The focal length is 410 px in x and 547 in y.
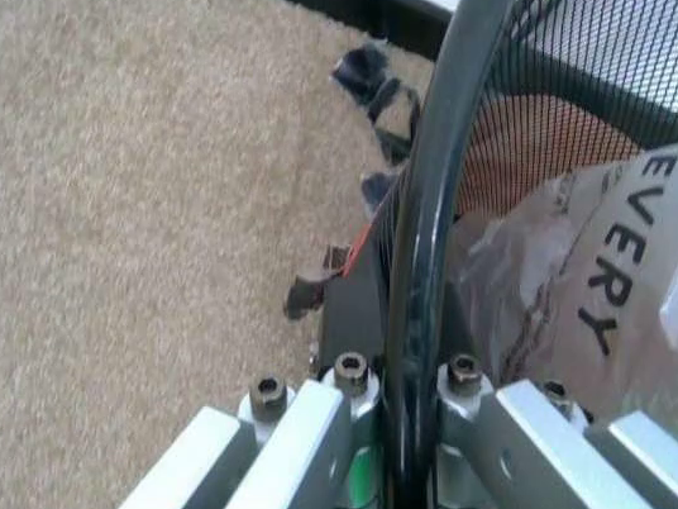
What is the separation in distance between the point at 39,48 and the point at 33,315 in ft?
0.55

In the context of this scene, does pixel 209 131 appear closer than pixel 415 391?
No

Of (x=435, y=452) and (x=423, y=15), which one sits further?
(x=423, y=15)

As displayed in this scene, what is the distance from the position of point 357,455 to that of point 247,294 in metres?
0.27

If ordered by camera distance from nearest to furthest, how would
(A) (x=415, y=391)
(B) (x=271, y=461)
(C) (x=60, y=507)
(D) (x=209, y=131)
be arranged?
(B) (x=271, y=461), (A) (x=415, y=391), (C) (x=60, y=507), (D) (x=209, y=131)

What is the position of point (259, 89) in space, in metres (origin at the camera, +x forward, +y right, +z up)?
(0.390, -0.074, 0.115)

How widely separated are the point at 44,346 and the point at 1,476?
7.0 centimetres

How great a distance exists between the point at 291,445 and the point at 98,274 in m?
0.31

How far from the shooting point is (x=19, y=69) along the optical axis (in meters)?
0.34

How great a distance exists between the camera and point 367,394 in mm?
91

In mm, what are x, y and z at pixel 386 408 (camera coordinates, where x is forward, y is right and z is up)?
(91, 11, -26)

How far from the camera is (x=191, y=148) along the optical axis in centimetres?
36.3

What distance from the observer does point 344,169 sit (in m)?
0.40

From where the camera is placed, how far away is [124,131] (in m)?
0.35

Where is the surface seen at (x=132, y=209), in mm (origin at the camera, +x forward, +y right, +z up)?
(341, -170, 27)

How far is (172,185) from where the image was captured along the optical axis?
35.3cm

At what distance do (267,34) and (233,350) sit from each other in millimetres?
227

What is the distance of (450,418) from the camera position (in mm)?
89

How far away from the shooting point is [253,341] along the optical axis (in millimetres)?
345

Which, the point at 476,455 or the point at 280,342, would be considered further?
the point at 280,342

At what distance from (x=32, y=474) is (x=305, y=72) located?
33.0cm

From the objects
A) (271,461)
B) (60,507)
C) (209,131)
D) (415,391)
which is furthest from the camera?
(209,131)

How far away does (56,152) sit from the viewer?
33.5cm
